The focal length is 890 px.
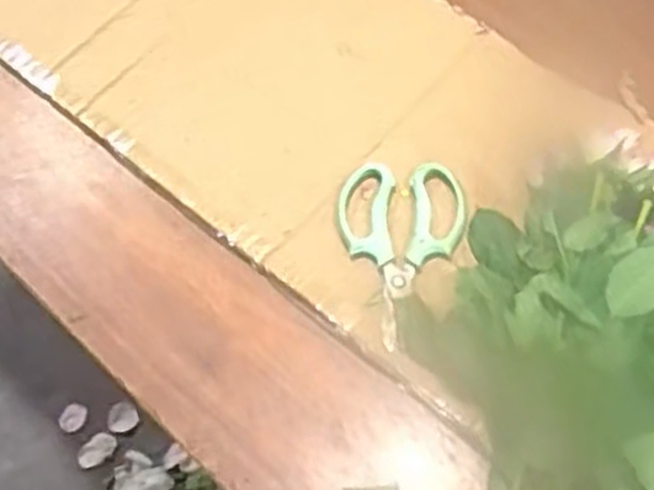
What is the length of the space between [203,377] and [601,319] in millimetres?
296

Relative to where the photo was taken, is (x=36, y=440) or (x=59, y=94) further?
(x=36, y=440)

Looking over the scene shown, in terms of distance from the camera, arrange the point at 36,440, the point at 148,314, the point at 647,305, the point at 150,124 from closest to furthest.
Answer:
the point at 647,305
the point at 148,314
the point at 150,124
the point at 36,440

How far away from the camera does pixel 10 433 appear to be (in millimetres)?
1450

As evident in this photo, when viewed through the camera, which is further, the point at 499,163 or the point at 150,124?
the point at 150,124

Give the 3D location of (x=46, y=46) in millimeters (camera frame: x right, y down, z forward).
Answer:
(-262, -187, 856)

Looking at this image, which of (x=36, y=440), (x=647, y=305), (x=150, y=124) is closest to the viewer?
(x=647, y=305)

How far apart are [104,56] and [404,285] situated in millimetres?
374

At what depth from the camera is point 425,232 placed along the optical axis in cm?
70.7

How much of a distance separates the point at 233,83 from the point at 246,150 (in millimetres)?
82

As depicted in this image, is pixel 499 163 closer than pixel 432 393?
No

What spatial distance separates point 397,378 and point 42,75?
1.455 ft

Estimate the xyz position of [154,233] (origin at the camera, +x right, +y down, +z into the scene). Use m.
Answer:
(-0.142, -0.010, 0.751)

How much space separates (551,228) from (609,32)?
0.915 ft

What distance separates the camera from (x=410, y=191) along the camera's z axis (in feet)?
2.404

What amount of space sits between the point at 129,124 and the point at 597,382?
1.542 ft

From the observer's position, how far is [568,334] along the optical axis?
612 millimetres

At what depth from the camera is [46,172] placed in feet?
2.596

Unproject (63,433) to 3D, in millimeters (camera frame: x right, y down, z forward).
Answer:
(-409, 294, 1427)

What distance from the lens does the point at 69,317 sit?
0.726 meters

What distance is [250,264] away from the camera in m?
0.716

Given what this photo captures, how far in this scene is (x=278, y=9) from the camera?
2.822ft

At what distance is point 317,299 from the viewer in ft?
2.268
